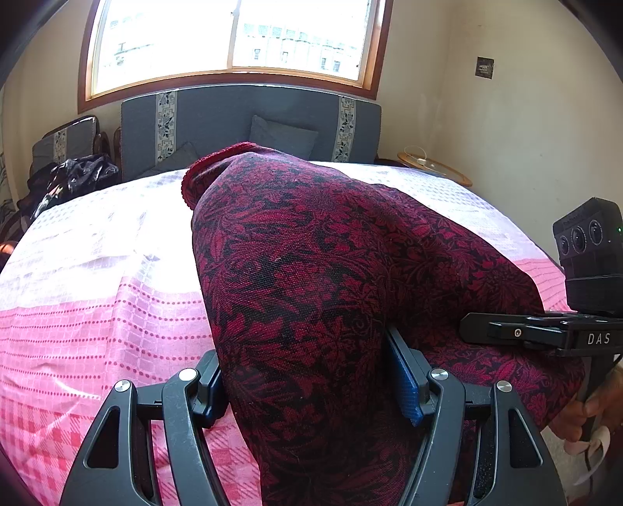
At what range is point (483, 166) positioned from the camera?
4.153ft

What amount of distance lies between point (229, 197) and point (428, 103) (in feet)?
6.607

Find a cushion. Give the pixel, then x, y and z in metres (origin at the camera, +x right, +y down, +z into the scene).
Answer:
(282, 136), at (-0.144, -0.617, 1.056)

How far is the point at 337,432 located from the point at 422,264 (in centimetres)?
9.4

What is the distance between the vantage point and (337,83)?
3.910ft

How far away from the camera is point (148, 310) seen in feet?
0.553

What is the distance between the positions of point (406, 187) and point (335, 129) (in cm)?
87.6

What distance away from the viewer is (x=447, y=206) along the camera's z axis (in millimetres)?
497

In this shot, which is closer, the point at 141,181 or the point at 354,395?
the point at 354,395

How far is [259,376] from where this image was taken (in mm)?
74

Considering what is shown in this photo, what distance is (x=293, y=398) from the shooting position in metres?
0.072

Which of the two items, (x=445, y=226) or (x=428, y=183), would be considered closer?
(x=445, y=226)

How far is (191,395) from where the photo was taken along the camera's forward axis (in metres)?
0.066

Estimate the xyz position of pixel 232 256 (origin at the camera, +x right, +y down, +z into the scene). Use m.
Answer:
(-0.031, -0.002, 0.091)

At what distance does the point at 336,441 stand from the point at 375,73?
1807mm

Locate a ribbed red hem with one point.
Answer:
(209, 159)

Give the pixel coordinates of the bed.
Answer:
(97,311)

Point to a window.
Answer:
(234,39)

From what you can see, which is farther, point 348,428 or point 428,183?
point 428,183

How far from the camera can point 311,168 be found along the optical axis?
0.122m

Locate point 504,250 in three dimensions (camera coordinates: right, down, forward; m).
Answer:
(0.406, -0.024, 0.381)

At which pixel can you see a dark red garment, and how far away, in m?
(312, 273), 0.089 m

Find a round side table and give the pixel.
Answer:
(436,167)
